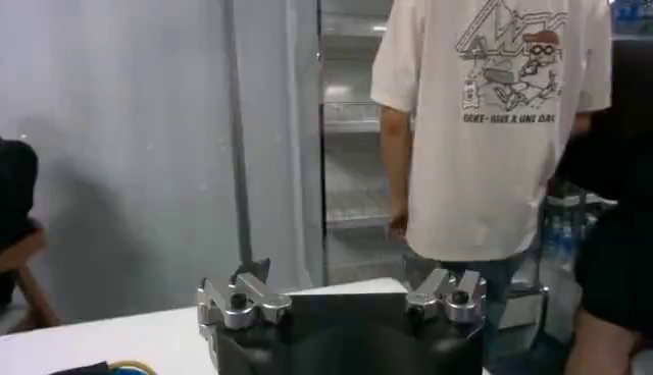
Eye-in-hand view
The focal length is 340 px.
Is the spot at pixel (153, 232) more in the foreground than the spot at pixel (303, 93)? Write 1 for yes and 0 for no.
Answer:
0
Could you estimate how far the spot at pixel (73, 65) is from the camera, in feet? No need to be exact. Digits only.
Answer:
5
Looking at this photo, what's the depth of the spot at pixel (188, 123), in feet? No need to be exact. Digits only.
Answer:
6
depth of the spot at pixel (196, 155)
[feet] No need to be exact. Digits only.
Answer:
6
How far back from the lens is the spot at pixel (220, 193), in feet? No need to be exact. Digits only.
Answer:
6
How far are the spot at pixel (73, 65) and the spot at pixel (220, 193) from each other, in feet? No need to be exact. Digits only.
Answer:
3
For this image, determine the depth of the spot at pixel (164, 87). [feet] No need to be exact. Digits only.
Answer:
5
